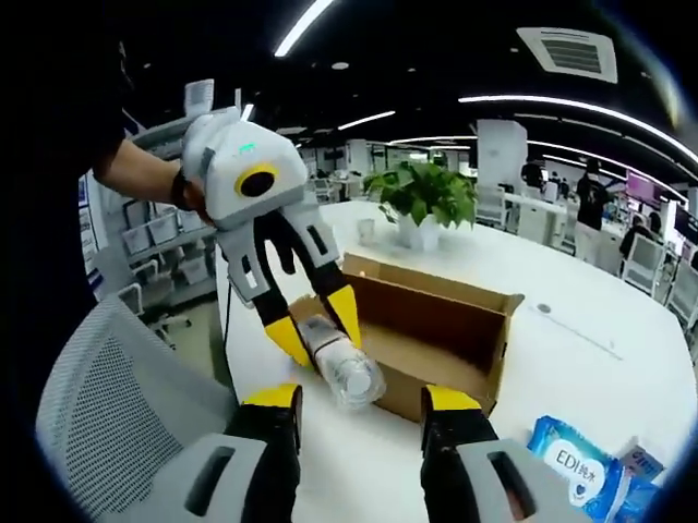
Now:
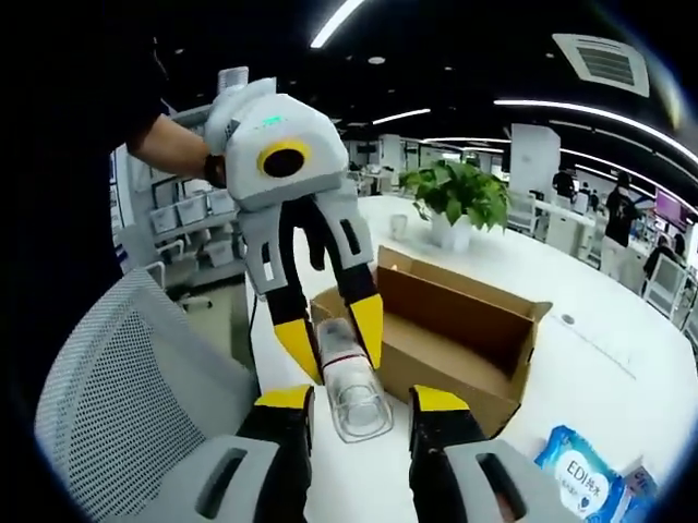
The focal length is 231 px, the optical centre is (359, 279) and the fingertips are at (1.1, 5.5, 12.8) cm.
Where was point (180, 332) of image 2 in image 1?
[156, 354]
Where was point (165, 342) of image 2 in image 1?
[142, 365]
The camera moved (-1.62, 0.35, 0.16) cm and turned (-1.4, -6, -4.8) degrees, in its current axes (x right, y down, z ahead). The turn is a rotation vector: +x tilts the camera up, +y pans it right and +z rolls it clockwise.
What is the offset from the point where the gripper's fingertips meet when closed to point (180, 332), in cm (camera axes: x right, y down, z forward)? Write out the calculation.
In image 1: (156, 354)
Lens distortion: too large to triangulate
Estimated depth ≈ 20.1 cm
Right of the camera ≈ -20.5 cm
Down from the camera ≈ 6.1 cm
Offset = (right, down, depth) - fingertips = (-20.5, 6.1, 20.1) - (1.1, 5.5, 12.8) = (-21.6, 0.6, 7.3) cm
Would closing now pinch that exact spot? no
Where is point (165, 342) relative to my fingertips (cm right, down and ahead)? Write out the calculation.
In image 1: (142, 365)
Lens distortion: too large to triangulate
Estimated depth ≈ 17.3 cm
Right of the camera ≈ -20.5 cm
Down from the camera ≈ 6.6 cm
Offset = (right, down, depth) - fingertips = (-20.5, 6.6, 17.3) - (1.1, 5.5, 12.8) = (-21.6, 1.1, 4.5) cm
Would closing now pinch that exact spot? no
